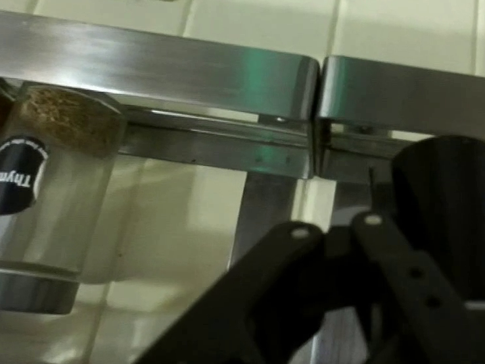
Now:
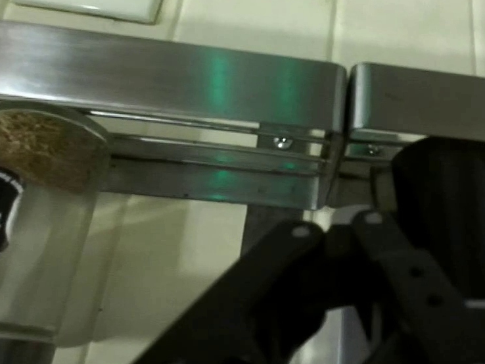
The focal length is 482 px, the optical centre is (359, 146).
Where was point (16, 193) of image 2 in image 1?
[42, 159]
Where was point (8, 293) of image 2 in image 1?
[37, 240]
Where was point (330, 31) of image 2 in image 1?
[335, 8]
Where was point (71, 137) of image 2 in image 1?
[89, 111]
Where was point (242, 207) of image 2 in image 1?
[242, 173]
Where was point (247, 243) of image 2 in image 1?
[245, 206]
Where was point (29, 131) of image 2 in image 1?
[53, 105]
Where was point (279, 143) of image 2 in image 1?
[277, 119]
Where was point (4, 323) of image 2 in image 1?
[36, 264]
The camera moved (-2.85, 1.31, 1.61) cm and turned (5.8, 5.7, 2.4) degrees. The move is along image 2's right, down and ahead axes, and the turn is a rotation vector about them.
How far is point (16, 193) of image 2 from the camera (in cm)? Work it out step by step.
Same point in image 1: (42, 159)
Lens distortion: small
Corrected for the turn = (42, 159) rotated by (-5.8, -5.7, -2.4) degrees = (-33, 227)
Shift in x = -33 - 16 = -49 px
Pixels from centre = -33 - 359 = -392 px
Depth = (focal length * move right - pixels from centre * move ahead) / shift = (482 * (-2.85) - (-392) * 1.61) / (-49) = (-1373.7 - (-631.12)) / (-49) = -742.58 / (-49) = 15.2 cm
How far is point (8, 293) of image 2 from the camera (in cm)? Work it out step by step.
Same point in image 1: (37, 240)
Lens distortion: small
Corrected for the turn = (37, 240) rotated by (-5.8, -5.7, -2.4) degrees = (-42, 318)
Shift in x = -42 - 8 = -50 px
Pixels from centre = -42 - 359 = -401 px
Depth = (focal length * move right - pixels from centre * move ahead) / shift = (482 * (-2.85) - (-401) * 1.61) / (-50) = (-1373.7 - (-645.61)) / (-50) = -728.09 / (-50) = 14.6 cm
